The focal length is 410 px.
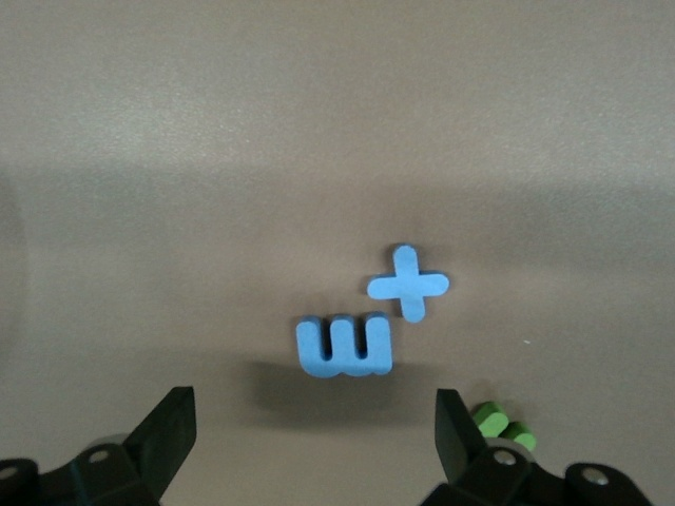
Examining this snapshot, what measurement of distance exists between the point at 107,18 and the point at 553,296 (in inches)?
7.78

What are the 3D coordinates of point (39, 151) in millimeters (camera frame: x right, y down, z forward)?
(-120, -42, 161)

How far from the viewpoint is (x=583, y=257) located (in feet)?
0.501

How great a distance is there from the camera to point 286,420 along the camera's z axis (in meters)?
0.176

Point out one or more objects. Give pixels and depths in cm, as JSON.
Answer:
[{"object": "blue E-like letter", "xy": [346, 346], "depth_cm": 16.0}, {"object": "green letter", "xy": [504, 424], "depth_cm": 16.0}]

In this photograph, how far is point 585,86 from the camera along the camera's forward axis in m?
0.142

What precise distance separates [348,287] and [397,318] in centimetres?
2.3

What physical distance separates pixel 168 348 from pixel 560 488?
14.8cm

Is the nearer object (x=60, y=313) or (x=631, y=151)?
(x=631, y=151)

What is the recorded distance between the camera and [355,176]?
0.504ft

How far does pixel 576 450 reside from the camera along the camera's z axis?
168 mm

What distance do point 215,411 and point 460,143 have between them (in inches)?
5.88

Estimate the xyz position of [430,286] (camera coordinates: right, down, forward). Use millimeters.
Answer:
(33, 11, 151)

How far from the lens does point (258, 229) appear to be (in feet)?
0.526

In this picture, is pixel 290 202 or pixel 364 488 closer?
pixel 290 202

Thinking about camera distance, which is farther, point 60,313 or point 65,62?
point 60,313

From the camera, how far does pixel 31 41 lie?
15.4 centimetres

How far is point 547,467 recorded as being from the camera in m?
0.171
